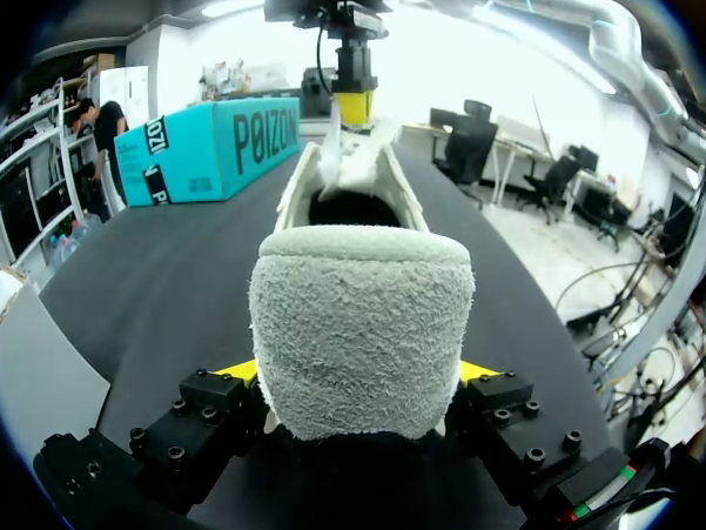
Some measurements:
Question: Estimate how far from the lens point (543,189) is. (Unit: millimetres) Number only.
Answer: 2181

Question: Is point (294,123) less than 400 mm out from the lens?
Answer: no

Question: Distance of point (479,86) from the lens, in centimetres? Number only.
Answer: 227.2

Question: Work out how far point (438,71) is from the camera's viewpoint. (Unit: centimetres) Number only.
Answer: 221.3

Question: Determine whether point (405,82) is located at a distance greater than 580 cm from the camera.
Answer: no

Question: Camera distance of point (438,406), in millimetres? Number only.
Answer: 63

